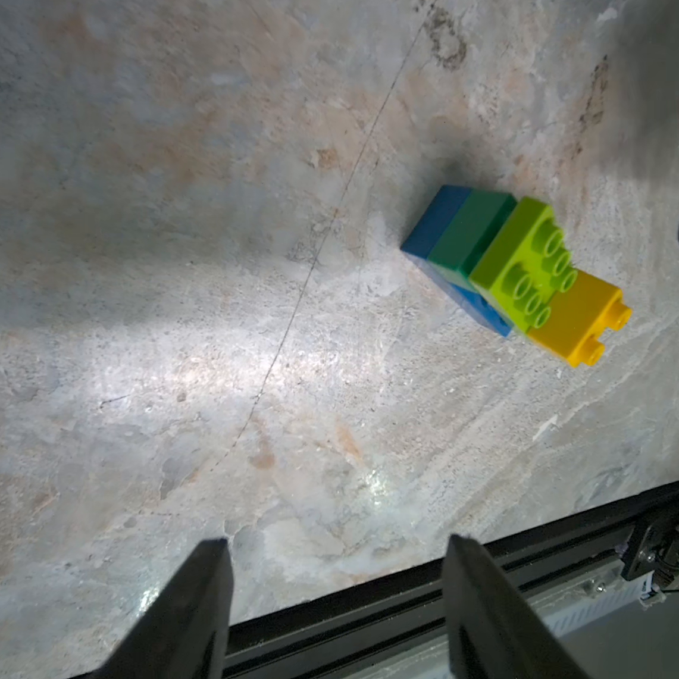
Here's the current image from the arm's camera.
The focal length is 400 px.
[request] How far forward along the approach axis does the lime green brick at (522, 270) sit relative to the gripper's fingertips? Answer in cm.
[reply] approximately 8.1 cm
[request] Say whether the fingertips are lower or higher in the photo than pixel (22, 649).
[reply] higher
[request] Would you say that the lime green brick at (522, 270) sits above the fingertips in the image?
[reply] yes
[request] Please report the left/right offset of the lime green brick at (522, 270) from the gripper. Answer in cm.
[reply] 7.0 cm to the right
